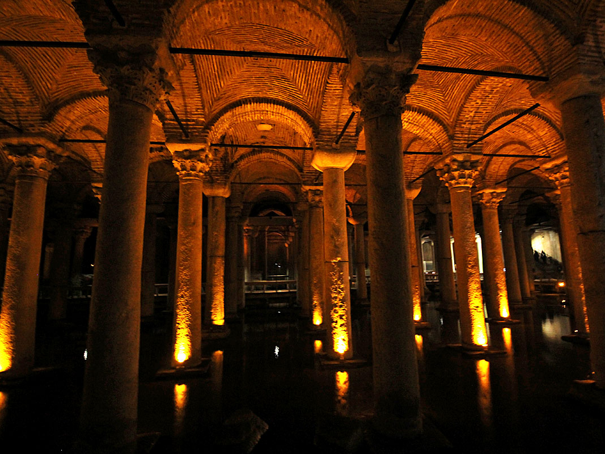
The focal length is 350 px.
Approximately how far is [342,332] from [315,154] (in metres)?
3.80

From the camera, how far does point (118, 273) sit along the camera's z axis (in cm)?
366

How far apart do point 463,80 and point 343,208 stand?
3.89 metres

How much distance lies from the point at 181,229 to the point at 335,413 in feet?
14.9

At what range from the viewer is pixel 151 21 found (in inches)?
162

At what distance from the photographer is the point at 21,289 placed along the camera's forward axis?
21.5 ft

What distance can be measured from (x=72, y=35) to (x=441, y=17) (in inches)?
247

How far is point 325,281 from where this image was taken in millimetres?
7465

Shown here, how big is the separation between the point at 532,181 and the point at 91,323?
18913 mm

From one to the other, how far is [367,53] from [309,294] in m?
10.4

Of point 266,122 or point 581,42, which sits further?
point 266,122

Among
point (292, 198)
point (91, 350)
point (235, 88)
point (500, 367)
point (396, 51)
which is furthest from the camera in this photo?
point (292, 198)

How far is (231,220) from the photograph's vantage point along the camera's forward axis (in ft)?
47.9

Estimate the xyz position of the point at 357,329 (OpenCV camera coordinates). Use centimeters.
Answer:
(177, 327, 1103)

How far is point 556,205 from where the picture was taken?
1133cm

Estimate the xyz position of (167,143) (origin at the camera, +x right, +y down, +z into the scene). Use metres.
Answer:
(-2.76, -1.72, 7.20)

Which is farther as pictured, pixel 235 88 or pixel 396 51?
pixel 235 88

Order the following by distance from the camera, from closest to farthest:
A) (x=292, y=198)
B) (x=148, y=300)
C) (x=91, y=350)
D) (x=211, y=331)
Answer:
(x=91, y=350)
(x=211, y=331)
(x=148, y=300)
(x=292, y=198)

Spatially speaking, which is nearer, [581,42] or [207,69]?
[581,42]

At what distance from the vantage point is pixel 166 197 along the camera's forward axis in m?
14.9

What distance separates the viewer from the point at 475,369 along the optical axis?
640cm

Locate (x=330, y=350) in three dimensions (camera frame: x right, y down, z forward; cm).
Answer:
(60, 258, 721)

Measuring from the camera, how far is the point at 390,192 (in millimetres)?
4053
